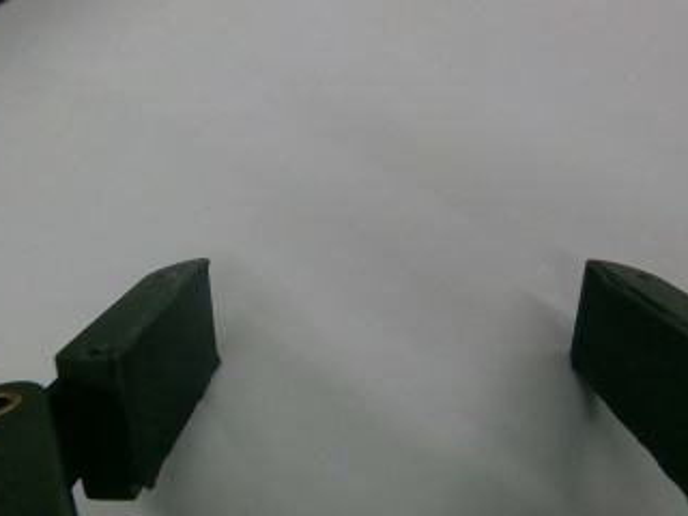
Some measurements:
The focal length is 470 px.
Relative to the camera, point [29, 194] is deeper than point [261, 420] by three centimetres.
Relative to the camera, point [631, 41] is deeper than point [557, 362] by five centimetres.
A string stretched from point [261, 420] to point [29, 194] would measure nine centimetres.
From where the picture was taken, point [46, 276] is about twelve centimetres away.
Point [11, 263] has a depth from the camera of twelve centimetres.
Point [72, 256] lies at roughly twelve centimetres from the camera.
